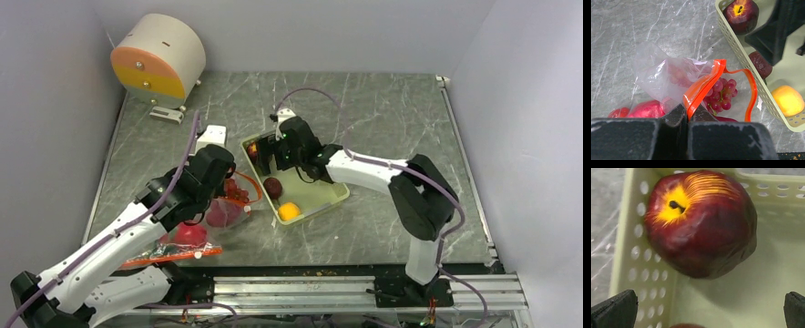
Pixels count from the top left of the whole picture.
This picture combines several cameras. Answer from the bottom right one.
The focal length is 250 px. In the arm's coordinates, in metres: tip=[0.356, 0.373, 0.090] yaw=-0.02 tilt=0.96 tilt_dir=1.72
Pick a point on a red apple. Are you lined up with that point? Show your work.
Red apple: pixel (699, 223)
Going straight down, the gripper lands at: (735, 290)
Offset right in the image ≈ -0.006 m
Offset up in the image ≈ 0.040 m
Image right, in the arm's axes = (cos(yaw), sin(yaw)) = (cos(-0.02), sin(-0.02)) = (1.000, -0.020)
Image up, in the arm's axes = (-sin(yaw), cos(yaw)) = (0.020, 1.000)
Move = offset right × image right + offset up × image up = -0.006 × (1.000, -0.020) + 0.040 × (0.020, 1.000) = (-0.005, 0.040) m
Goal = tip + move = (0.356, 0.373) + (-0.005, 0.040) = (0.351, 0.413) m
Length of the move = √((-0.005)² + 0.040²) = 0.040 m
Lined up (within 0.02 m)? 0.040 ≥ 0.02, so no
